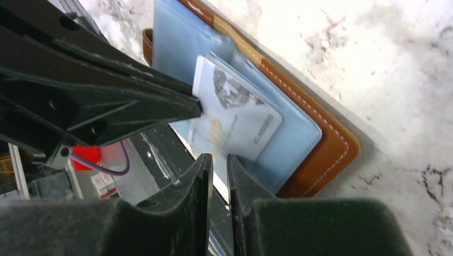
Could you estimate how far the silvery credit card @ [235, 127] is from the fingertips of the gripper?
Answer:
0.03 m
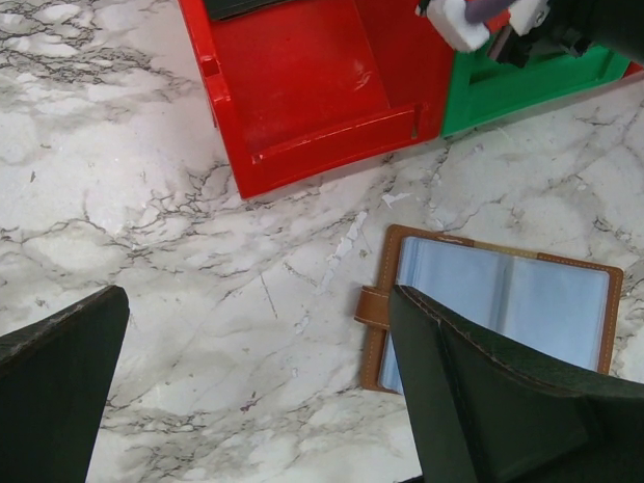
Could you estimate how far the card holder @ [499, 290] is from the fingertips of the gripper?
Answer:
0.19 m
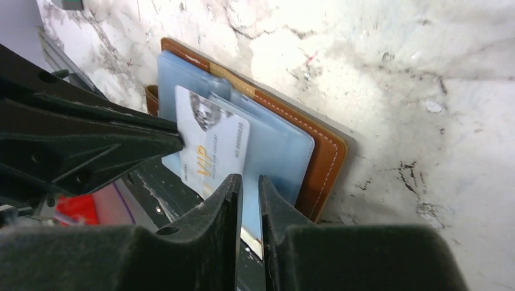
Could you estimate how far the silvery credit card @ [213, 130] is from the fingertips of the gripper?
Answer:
0.04 m
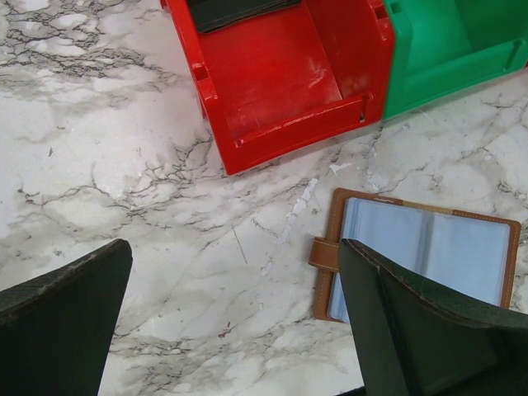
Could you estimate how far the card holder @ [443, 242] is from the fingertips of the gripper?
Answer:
0.21 m
